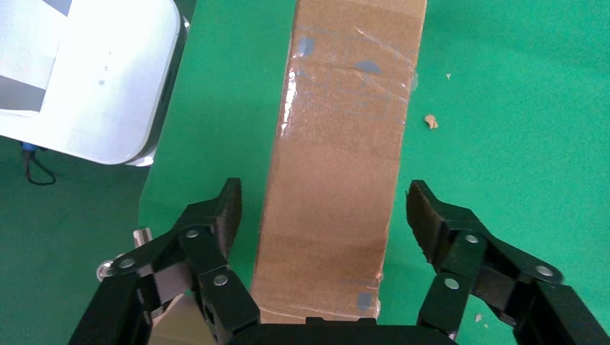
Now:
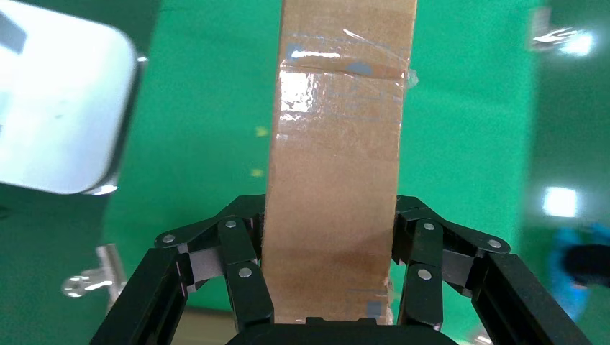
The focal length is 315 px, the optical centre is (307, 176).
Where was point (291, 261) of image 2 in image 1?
moved
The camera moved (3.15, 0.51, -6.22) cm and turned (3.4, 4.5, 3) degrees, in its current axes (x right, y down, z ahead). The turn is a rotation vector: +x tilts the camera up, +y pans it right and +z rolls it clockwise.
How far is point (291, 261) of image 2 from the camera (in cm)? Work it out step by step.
In image 1: it moved, so can't triangulate
Depth ≈ 12.3 cm
